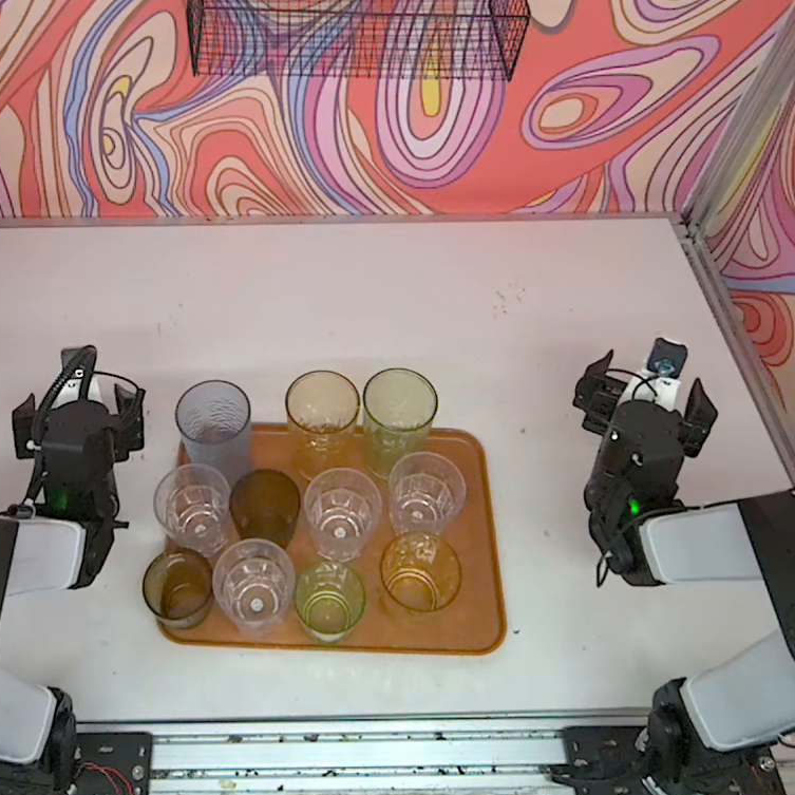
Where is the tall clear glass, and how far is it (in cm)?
(343, 511), 91.4 cm
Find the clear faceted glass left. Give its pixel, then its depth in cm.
(191, 507), 91.3 cm
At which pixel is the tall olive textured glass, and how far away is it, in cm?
(265, 503), 85.3 cm
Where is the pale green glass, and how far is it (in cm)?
(332, 601), 85.5 cm
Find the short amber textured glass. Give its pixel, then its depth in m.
(177, 584), 0.855 m
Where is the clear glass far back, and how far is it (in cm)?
(427, 491), 91.6 cm
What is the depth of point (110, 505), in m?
0.770
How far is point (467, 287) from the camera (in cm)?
115.3
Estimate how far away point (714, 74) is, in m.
1.083
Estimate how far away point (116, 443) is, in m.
0.866
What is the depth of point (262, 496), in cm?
83.4
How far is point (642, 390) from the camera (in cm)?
77.3
